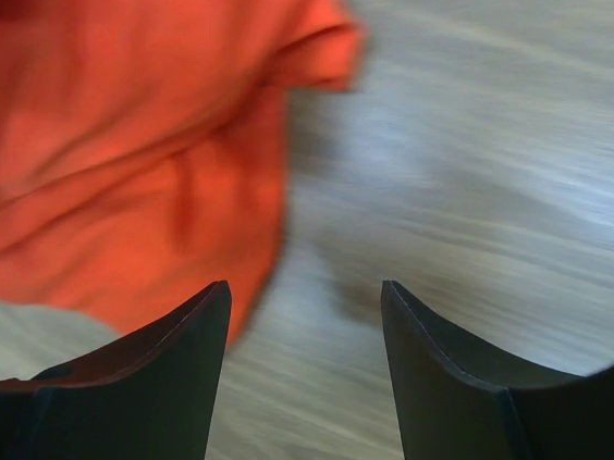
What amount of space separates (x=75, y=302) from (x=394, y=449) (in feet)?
0.524

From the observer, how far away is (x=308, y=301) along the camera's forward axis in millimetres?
197

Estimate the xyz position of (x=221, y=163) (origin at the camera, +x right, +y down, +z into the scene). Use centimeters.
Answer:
(-3.7, -2.9, 18.8)

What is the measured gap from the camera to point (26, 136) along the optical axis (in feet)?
0.446

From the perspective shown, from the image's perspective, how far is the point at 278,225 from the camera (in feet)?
0.634

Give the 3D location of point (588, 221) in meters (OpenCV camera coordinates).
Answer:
(0.104, -0.003, 0.153)

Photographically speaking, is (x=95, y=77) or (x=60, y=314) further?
(x=60, y=314)

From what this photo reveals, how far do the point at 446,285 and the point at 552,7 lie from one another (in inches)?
4.35

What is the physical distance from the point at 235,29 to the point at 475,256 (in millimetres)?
123

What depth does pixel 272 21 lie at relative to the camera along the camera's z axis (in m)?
0.153

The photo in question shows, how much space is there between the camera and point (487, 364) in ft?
0.248

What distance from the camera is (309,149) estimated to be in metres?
0.188

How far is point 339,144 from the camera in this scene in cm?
18.4

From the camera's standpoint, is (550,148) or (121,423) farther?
(550,148)

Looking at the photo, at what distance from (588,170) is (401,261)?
0.254 feet

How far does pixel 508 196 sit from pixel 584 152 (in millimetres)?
30

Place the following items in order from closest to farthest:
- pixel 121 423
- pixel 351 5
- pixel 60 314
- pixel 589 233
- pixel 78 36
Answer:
pixel 121 423 → pixel 78 36 → pixel 589 233 → pixel 351 5 → pixel 60 314

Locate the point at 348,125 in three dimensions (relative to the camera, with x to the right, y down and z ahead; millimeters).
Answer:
(18, -44, 181)

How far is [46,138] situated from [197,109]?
0.160 feet

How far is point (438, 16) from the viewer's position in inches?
6.47

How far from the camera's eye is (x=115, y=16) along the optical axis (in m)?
0.134

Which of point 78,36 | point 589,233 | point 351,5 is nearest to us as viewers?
point 78,36

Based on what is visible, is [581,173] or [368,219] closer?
[581,173]
